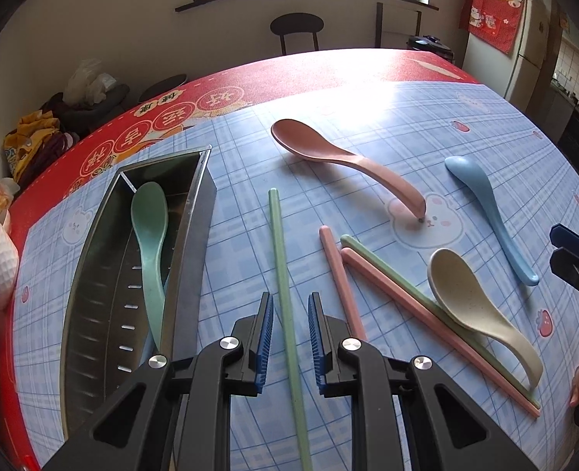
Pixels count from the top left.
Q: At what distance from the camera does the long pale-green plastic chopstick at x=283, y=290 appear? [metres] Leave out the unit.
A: 0.140
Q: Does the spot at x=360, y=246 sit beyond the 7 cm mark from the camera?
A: Yes
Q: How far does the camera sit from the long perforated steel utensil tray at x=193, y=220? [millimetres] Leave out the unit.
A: 133
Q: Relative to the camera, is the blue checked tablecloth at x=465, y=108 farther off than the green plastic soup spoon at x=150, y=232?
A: Yes
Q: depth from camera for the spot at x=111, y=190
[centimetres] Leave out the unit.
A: 15.3
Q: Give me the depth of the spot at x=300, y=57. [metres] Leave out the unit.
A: 0.371
